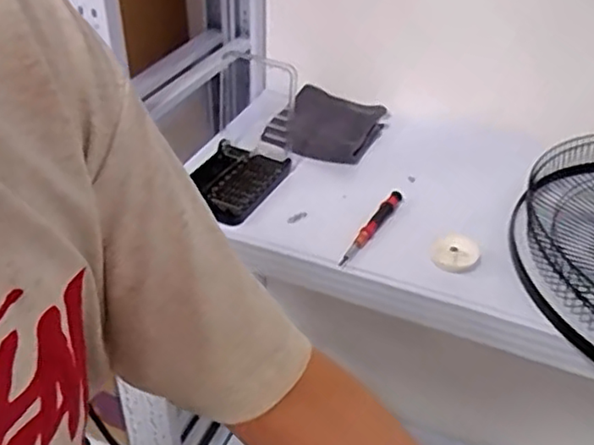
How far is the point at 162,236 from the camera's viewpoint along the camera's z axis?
1.106ft

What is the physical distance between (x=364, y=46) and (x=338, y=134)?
0.268 m

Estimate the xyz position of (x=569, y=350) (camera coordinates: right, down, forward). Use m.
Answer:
(0.298, 0.140, 0.699)

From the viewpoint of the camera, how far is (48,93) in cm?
27.3

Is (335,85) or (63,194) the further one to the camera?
(335,85)

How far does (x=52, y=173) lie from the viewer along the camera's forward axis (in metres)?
0.277

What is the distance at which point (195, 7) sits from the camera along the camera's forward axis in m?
1.107

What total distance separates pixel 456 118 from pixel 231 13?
424mm

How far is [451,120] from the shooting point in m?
1.102

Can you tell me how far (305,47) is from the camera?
4.000 ft

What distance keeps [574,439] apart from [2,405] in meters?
1.371

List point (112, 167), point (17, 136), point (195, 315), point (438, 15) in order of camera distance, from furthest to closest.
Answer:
point (438, 15) > point (195, 315) > point (112, 167) > point (17, 136)

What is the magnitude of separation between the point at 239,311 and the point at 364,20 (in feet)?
2.860

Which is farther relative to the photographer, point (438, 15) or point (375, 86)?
point (375, 86)

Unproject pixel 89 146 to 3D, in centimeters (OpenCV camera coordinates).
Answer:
(-9.8, -3.6, 30.1)

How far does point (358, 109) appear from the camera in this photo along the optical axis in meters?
1.058

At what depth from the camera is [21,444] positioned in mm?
266

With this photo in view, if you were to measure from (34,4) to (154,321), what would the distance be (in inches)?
6.68

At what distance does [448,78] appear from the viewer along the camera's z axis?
3.528 ft

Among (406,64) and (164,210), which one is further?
(406,64)

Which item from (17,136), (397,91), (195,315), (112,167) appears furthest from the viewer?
(397,91)

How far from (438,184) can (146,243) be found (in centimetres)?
86.8

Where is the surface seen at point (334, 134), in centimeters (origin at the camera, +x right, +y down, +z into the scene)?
(5.8, -13.5, 97.4)
